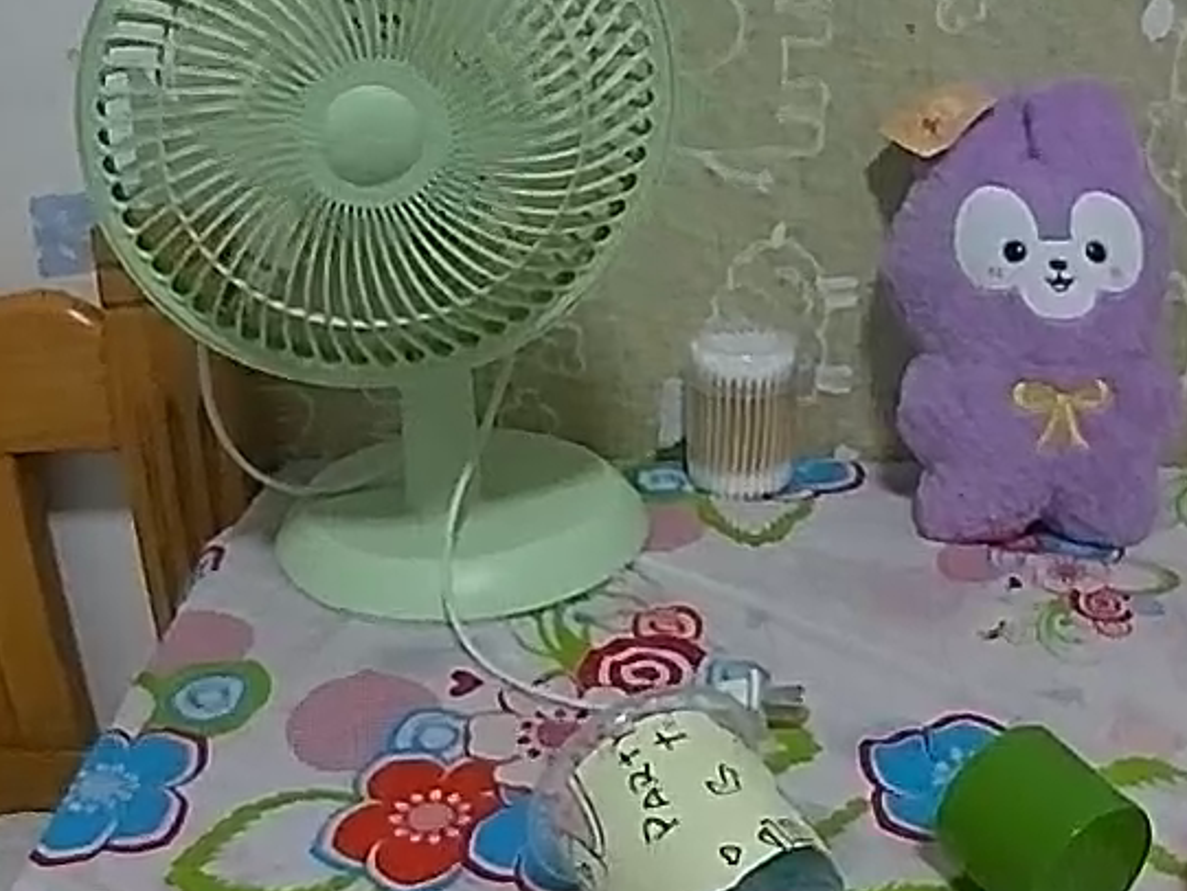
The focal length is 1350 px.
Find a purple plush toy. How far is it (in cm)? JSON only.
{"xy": [1025, 255], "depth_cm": 60.5}
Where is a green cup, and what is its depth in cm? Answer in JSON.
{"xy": [1036, 830], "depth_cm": 38.0}
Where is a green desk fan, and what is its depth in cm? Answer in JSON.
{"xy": [378, 58], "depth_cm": 42.5}
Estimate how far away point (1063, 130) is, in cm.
62.6
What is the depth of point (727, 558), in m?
0.622
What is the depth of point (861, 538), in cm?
63.9
